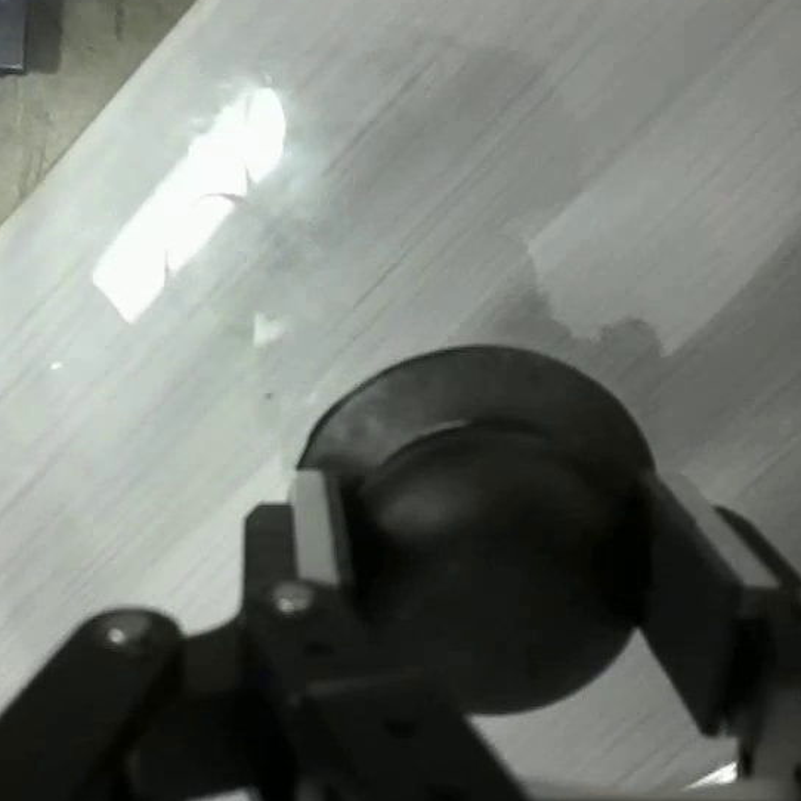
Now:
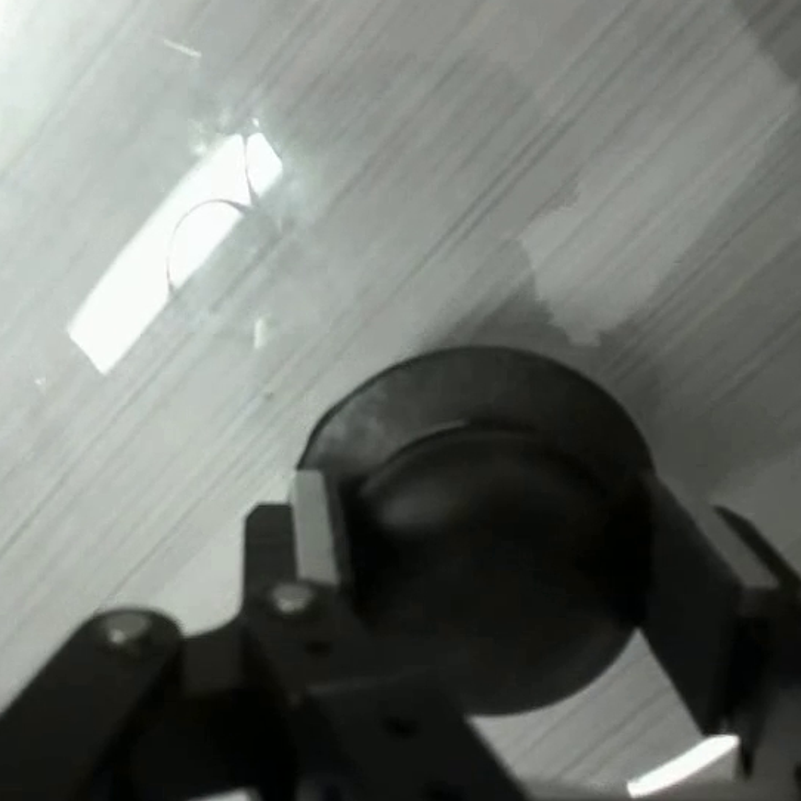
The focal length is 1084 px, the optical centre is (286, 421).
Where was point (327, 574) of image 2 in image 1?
on the gripper
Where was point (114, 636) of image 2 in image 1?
on the gripper
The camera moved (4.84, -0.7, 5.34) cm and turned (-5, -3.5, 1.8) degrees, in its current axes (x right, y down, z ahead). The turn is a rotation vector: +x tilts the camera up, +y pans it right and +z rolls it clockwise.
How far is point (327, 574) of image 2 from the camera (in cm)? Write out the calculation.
Match in image 1: it moves with the camera, so can't triangulate
Estimated depth ≈ 13.4 cm
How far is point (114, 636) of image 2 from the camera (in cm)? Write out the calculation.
Match in image 1: it moves with the camera, so can't triangulate
Estimated depth ≈ 11.5 cm
